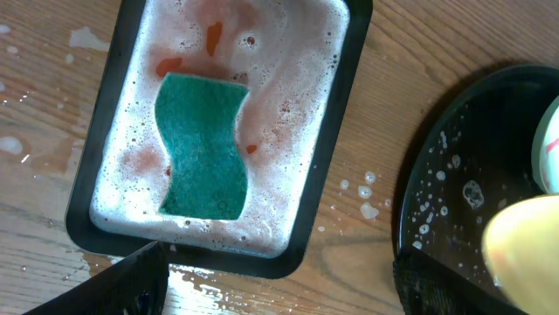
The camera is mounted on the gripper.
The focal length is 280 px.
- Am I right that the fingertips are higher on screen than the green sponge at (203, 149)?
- no
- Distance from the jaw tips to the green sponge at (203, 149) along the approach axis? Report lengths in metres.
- 0.134 m
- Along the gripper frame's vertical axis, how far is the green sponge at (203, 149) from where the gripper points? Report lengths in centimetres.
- 2.0 cm down
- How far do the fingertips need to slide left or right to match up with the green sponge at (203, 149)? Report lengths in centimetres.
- 6.1 cm to the left
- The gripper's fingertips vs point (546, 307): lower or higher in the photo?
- higher
